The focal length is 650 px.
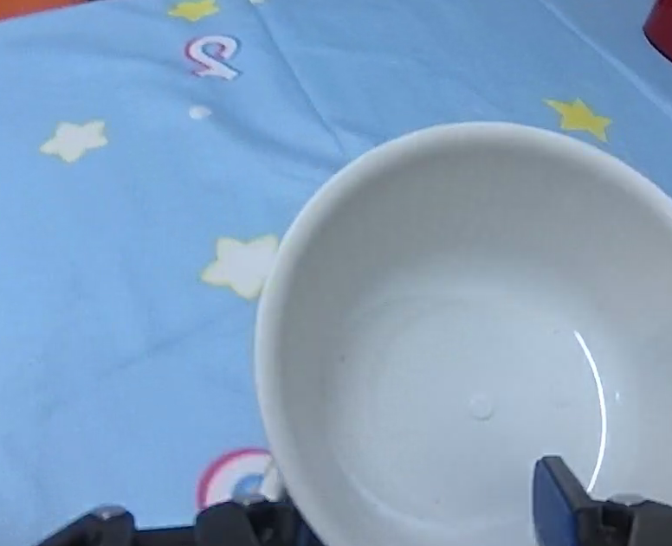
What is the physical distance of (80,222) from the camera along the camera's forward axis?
0.944ft

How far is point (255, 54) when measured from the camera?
15.70 inches

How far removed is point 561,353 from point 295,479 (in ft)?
0.279

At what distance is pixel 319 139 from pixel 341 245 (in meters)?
0.219

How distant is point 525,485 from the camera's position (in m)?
0.146

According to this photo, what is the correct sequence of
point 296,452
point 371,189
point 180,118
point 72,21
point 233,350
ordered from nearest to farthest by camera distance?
point 296,452, point 371,189, point 233,350, point 180,118, point 72,21

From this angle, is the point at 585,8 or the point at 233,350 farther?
the point at 585,8

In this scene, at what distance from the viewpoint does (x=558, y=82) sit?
16.71 inches

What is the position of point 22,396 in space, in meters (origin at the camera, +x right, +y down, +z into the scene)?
(-0.123, 0.044, 0.226)

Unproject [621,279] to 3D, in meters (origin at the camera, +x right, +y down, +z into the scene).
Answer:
(0.071, 0.001, 0.150)

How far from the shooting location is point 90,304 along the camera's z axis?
258mm

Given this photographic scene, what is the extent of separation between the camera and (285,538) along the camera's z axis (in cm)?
10.2

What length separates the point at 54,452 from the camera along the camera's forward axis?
8.39 inches

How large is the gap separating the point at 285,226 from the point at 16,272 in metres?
0.127

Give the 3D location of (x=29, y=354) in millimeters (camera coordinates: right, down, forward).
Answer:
(-125, 30, 239)

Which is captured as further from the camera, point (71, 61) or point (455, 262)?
point (71, 61)

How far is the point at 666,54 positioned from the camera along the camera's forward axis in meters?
0.494

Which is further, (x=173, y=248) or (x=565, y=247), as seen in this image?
(x=173, y=248)

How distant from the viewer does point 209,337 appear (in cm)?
25.3

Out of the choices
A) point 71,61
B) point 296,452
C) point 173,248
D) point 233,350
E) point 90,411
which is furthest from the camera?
point 71,61

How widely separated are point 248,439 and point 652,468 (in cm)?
14.1

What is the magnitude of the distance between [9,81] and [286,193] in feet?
0.686

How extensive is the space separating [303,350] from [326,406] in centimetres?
1.7
